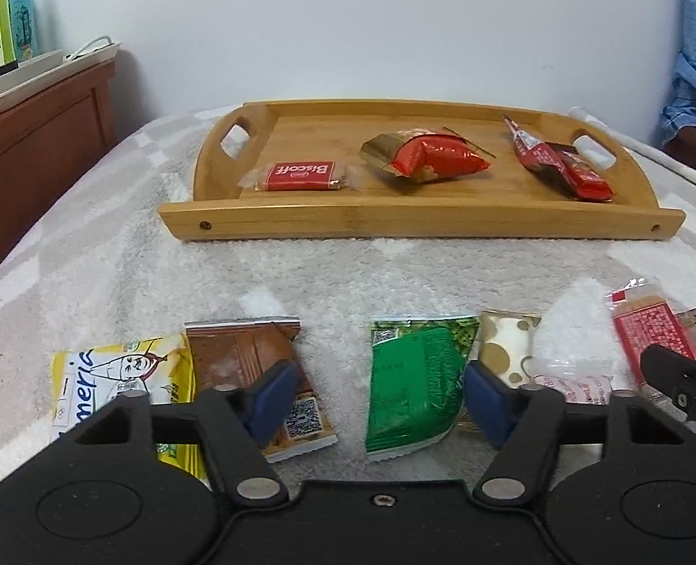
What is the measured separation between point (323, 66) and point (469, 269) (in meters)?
0.488

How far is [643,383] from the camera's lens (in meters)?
0.167

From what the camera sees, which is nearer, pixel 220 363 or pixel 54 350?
pixel 220 363

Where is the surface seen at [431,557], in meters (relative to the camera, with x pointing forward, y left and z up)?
(0.047, -0.010, -0.038)

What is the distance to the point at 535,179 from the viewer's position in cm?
31.8

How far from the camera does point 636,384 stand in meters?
0.172

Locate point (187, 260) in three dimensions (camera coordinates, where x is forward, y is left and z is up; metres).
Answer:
(0.254, 0.103, 0.013)

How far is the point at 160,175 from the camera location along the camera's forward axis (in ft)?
1.130

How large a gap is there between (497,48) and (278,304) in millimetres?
573

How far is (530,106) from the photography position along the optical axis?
0.613 meters

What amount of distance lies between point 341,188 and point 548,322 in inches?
6.74

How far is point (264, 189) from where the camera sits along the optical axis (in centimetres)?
29.7

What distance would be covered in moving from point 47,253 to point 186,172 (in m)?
0.150

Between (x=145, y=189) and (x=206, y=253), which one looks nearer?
(x=206, y=253)

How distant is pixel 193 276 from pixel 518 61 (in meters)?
0.602

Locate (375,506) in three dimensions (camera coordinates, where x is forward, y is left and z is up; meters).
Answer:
(0.058, -0.004, -0.035)

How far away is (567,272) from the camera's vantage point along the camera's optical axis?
0.780 ft

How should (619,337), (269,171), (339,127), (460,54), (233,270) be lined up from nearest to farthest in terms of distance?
(619,337), (233,270), (269,171), (339,127), (460,54)

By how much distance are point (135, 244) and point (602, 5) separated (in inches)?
29.11

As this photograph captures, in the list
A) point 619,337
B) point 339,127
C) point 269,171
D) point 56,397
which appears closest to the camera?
point 56,397

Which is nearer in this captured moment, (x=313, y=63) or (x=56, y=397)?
(x=56, y=397)

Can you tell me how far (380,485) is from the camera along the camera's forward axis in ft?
0.208

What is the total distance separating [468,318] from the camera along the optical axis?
20.5 centimetres
